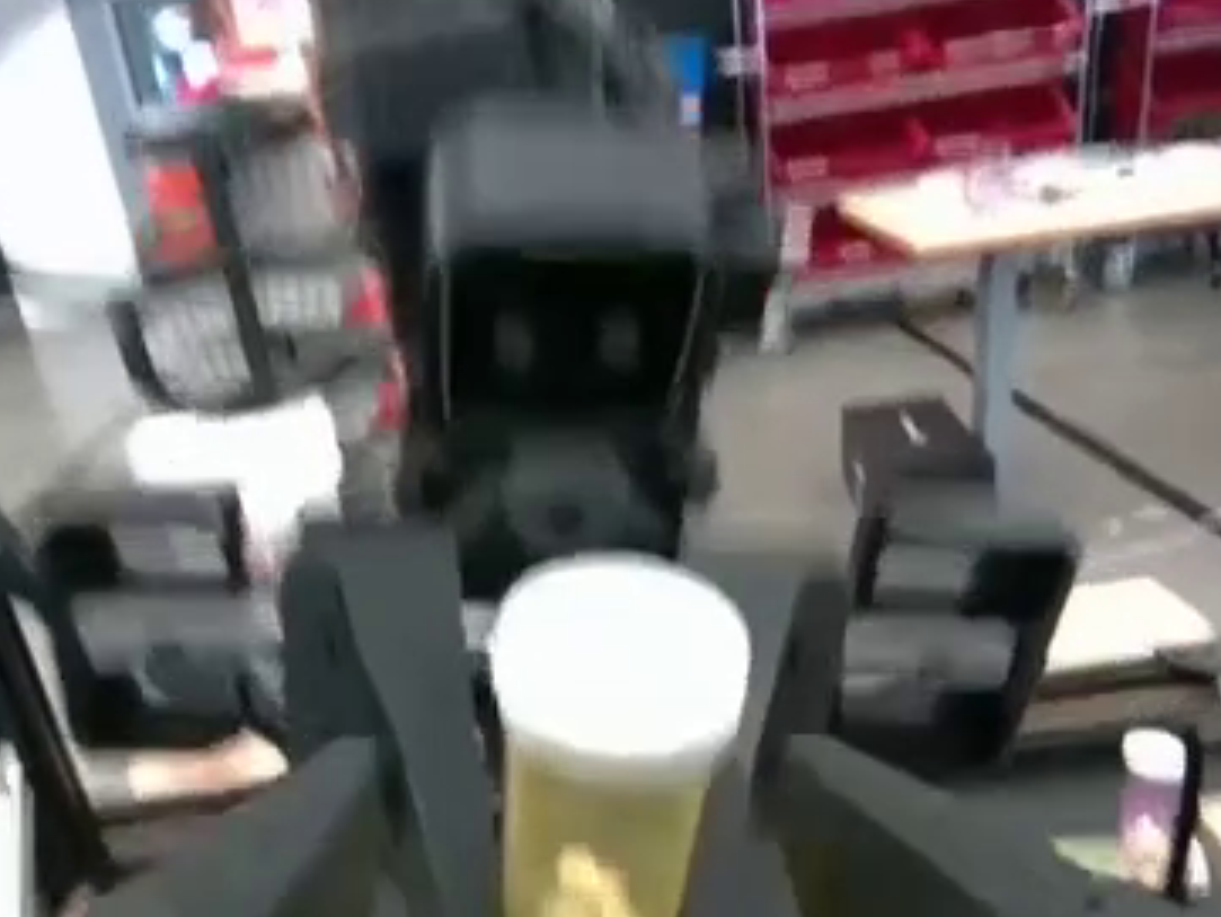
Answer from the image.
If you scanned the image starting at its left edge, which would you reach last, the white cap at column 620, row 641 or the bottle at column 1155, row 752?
The bottle.

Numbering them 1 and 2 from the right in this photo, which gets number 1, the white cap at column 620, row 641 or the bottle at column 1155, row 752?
The bottle.

